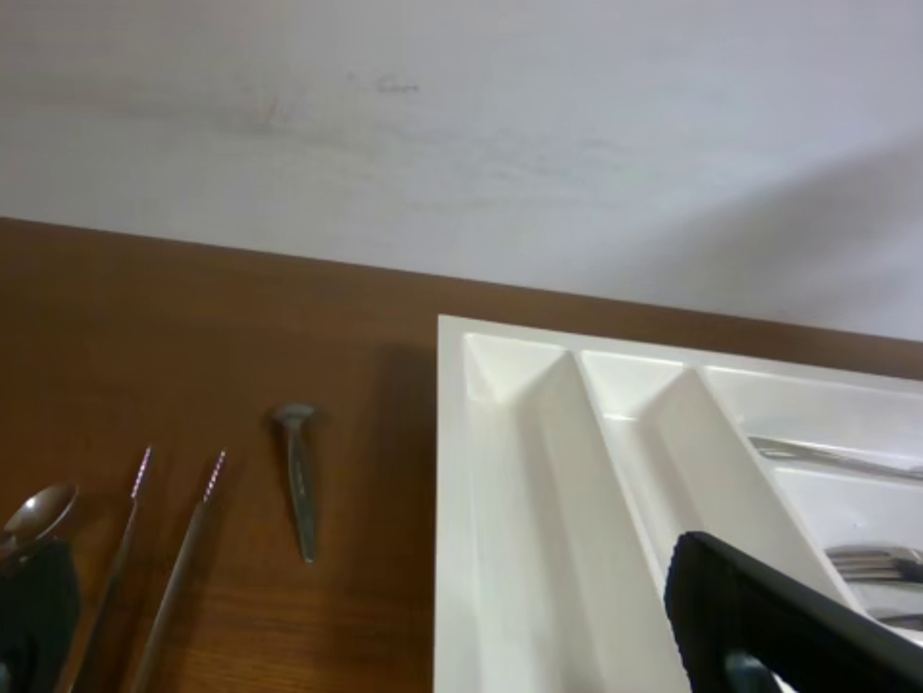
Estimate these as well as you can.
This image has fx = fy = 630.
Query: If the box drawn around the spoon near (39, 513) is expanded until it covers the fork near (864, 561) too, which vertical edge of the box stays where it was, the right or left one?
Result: left
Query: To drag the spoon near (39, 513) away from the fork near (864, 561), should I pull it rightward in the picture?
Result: no
